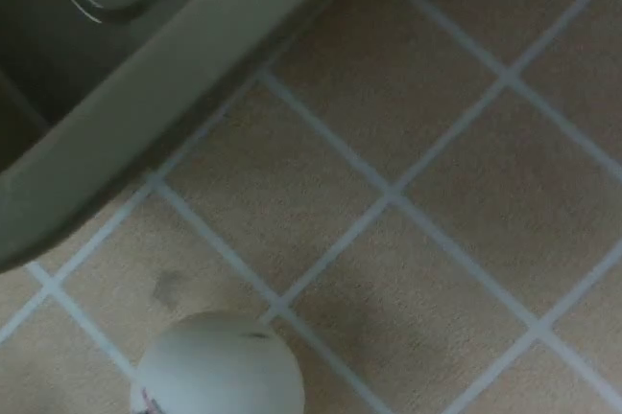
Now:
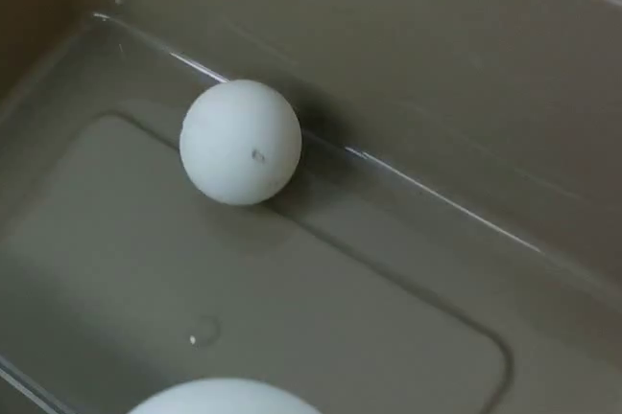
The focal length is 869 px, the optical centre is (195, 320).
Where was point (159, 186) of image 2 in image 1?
out of view
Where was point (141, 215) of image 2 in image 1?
out of view
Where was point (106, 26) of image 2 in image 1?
out of view
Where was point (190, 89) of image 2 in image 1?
out of view
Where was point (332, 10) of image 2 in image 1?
out of view
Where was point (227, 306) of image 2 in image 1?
out of view
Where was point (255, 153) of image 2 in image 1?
out of view
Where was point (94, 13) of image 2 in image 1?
out of view
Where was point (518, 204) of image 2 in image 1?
out of view
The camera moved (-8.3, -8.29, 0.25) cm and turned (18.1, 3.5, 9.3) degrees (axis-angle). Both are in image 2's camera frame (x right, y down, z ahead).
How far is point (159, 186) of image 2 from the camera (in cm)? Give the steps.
Match in image 1: out of view, so can't triangulate
Estimated depth: about 30.8 cm
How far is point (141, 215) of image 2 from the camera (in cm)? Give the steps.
Match in image 1: out of view, so can't triangulate
Estimated depth: about 30.5 cm
